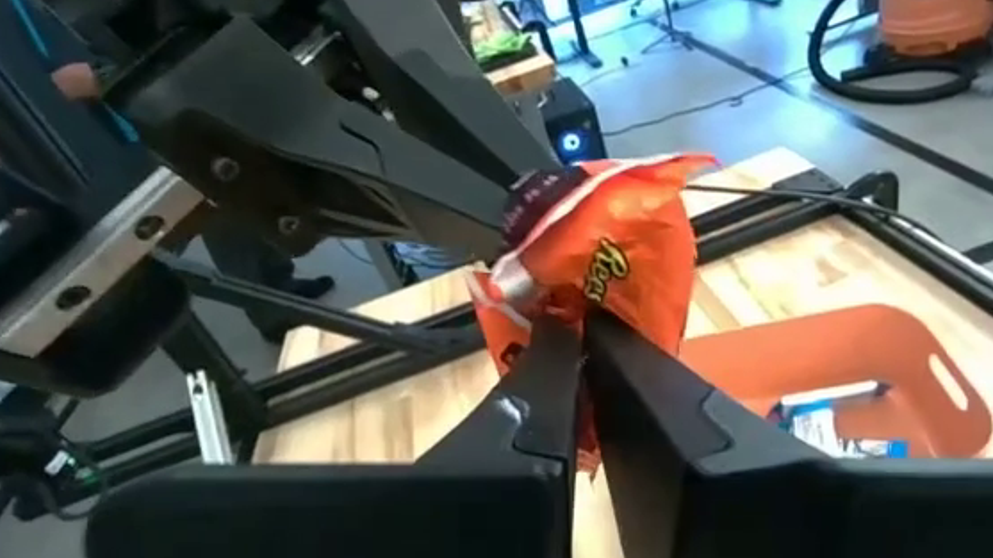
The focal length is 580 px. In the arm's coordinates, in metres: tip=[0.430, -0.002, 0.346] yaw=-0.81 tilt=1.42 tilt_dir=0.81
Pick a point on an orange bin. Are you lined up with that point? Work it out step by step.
Orange bin: pixel (767, 361)
Going straight down, the gripper lands at: (596, 347)
Gap right in the picture: about 0.093 m
Gap up in the picture: about 0.286 m, after correcting for the viewing angle (in raw pixels, the point is below the landing spot)
Picture right, in the arm's axes = (cos(yaw), sin(yaw)) = (cos(-0.81), sin(-0.81)) = (0.689, -0.724)
Picture up, in the arm's axes = (-sin(yaw), cos(yaw)) = (0.724, 0.689)
Move = gap right * picture right + gap up * picture up = 0.093 * (0.689, -0.724) + 0.286 * (0.724, 0.689) = (0.271, 0.130) m
New position = tip + move = (0.430, -0.002) + (0.271, 0.130) = (0.701, 0.128) m
Length of the move = sqrt(0.271^2 + 0.130^2) = 0.301 m
Lined up (within 0.02 m)? 0.301 >= 0.02, so no
